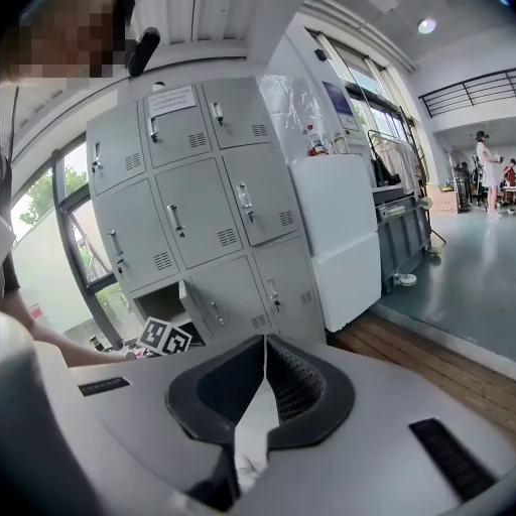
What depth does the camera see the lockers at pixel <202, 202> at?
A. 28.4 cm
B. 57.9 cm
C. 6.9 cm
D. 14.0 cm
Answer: B
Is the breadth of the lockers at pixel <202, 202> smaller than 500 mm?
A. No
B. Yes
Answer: B
